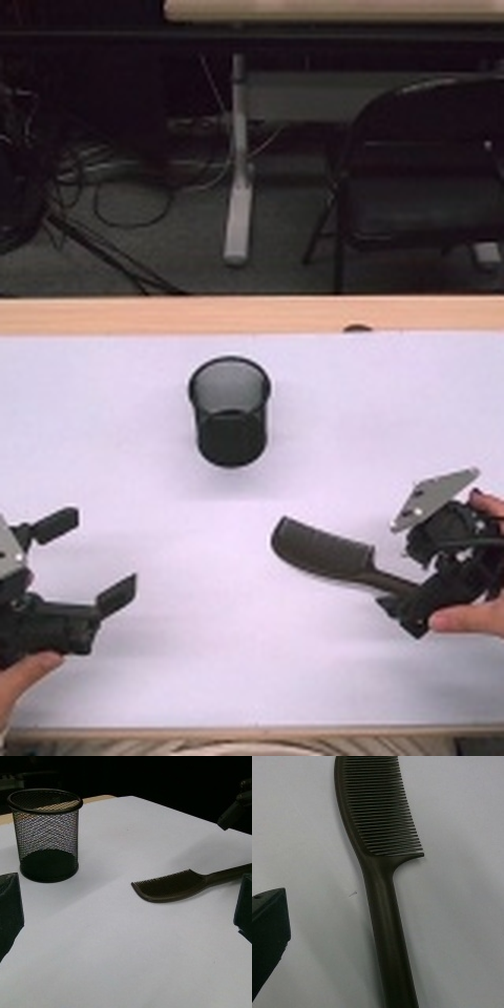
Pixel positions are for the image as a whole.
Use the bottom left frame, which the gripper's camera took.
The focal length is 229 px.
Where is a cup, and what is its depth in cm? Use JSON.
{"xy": [46, 835], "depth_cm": 26.5}
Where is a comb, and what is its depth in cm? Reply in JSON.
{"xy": [178, 884], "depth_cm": 32.1}
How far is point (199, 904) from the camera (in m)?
0.30
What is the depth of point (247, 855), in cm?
43.6
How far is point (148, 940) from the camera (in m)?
0.24
